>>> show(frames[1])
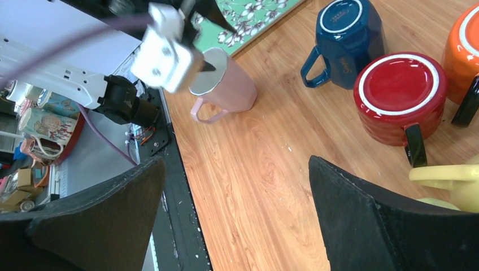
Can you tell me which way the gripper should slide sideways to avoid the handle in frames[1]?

Left

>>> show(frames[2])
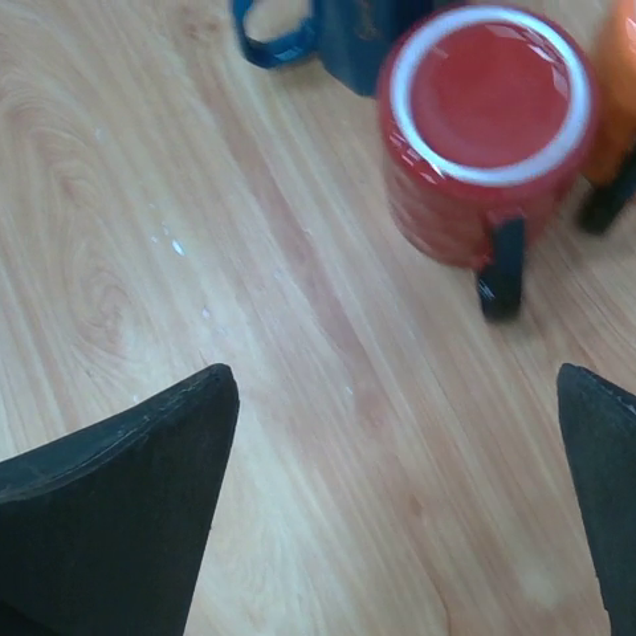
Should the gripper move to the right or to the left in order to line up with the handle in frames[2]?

Right

